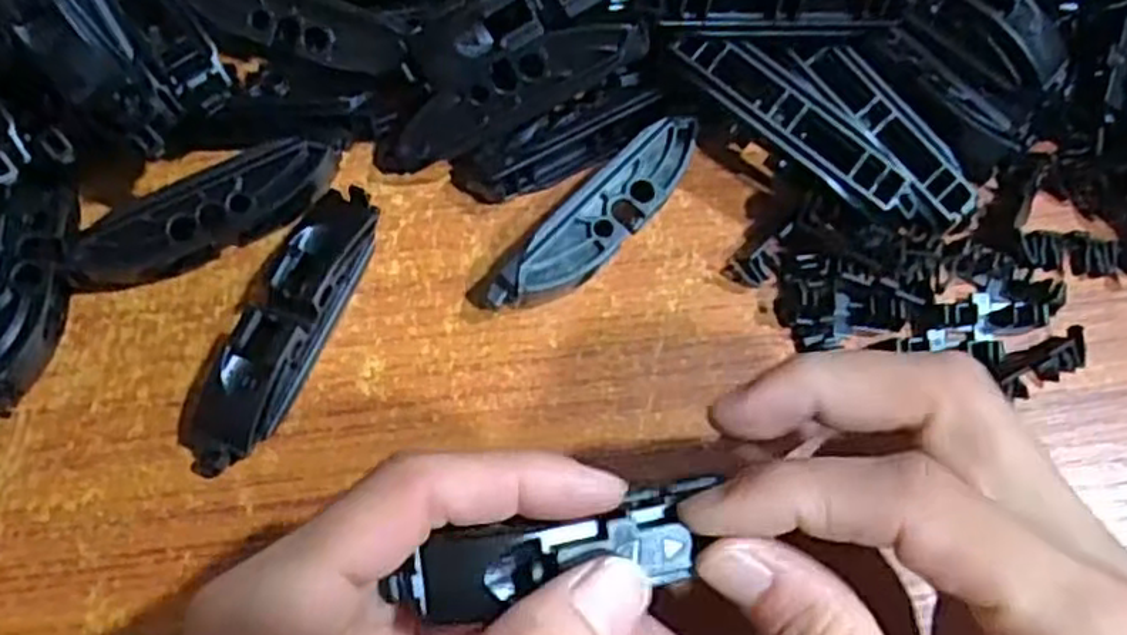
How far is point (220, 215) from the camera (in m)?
0.24
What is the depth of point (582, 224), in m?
0.24
